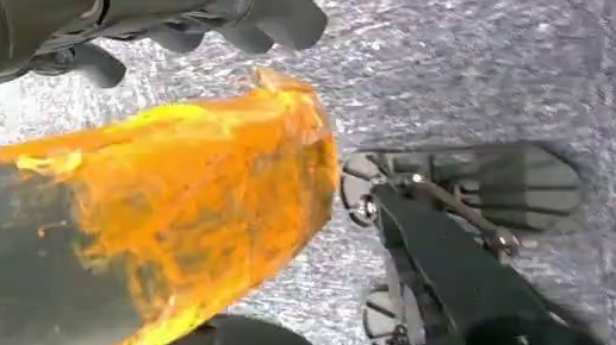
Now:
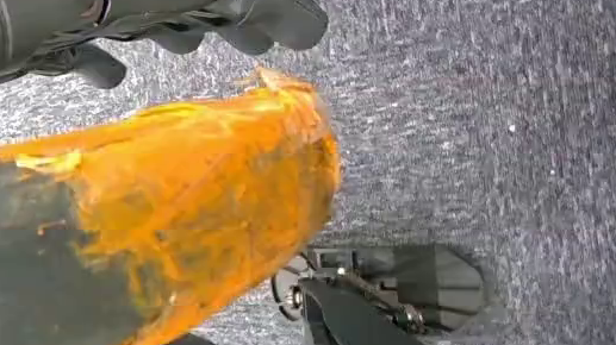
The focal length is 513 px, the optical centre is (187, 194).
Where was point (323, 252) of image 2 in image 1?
[395, 157]
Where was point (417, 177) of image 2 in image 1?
[506, 68]
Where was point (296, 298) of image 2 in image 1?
[368, 207]
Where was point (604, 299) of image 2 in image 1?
out of view
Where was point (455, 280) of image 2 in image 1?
[547, 179]
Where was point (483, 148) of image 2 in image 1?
[590, 27]
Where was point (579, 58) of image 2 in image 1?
out of view
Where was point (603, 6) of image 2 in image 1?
out of view
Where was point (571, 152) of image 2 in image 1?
out of view
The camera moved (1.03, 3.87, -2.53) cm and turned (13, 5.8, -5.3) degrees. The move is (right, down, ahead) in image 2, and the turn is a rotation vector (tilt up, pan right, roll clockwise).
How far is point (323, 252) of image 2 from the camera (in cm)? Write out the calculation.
Same point in image 1: (395, 157)
Lens distortion: small
Corrected for the turn = (395, 157) rotated by (-13, -5.8, 5.3) degrees = (336, 290)
Shift in y = 290 - 252 = 38 px
Pixels from centre = 290 - 194 = 96 px
Depth = (focal length * move down - pixels from centre * move ahead) / shift = (513 * 3.87 - 96 * (-2.53)) / 38 = (1985.31 - (-242.88)) / 38 = 2228.19 / 38 = 58.6 cm
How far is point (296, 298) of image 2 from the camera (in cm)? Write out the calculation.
Same point in image 1: (368, 207)
Lens distortion: small
Corrected for the turn = (368, 207) rotated by (-13, -5.8, 5.3) degrees = (309, 339)
Shift in y = 339 - 298 = 41 px
Pixels from centre = 339 - 194 = 145 px
Depth = (focal length * move down - pixels from centre * move ahead) / shift = (513 * 3.87 - 145 * (-2.53)) / 41 = (1985.31 - (-366.85)) / 41 = 2352.16 / 41 = 57.4 cm
